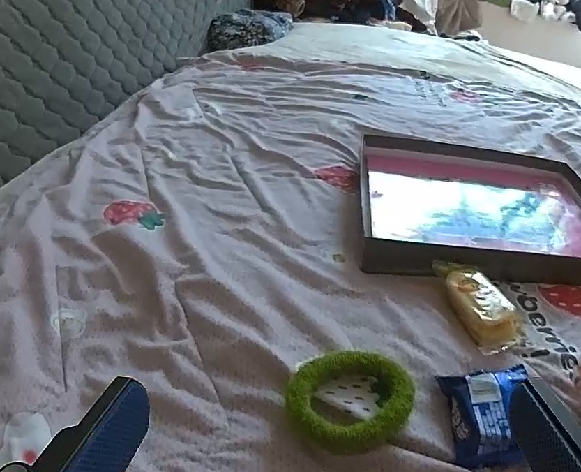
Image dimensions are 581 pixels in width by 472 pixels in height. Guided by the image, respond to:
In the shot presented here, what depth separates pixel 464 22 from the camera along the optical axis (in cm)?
238.0

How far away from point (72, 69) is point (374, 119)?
0.53m

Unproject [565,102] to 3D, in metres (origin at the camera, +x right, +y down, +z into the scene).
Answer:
(0.676, -0.346, 0.882)

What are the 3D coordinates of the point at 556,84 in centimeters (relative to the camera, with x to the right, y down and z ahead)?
(82.2, -49.1, 111.2)

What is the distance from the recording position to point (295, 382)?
25.2 cm

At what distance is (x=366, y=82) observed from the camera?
0.82 metres

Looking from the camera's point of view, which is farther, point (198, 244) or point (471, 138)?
point (471, 138)

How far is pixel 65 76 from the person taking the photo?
63.2cm

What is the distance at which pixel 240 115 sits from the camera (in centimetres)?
66.1

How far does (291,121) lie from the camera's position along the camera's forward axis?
0.65 metres

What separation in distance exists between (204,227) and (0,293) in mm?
210

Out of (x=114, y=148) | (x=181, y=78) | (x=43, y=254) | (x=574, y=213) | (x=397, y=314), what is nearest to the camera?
(x=397, y=314)

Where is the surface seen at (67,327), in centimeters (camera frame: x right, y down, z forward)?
(-17.9, 7.0, 30.5)

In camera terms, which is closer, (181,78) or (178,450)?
(178,450)

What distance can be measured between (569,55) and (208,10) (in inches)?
100.69

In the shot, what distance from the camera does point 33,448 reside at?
20.9 centimetres

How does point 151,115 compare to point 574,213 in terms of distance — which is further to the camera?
point 151,115

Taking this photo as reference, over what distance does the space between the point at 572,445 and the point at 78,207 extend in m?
0.47

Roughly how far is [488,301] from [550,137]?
0.48 meters

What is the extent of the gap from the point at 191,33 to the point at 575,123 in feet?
3.28

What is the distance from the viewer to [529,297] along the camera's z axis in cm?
35.3

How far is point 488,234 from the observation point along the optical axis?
0.43 metres

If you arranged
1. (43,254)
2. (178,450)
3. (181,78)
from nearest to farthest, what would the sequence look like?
(178,450), (43,254), (181,78)
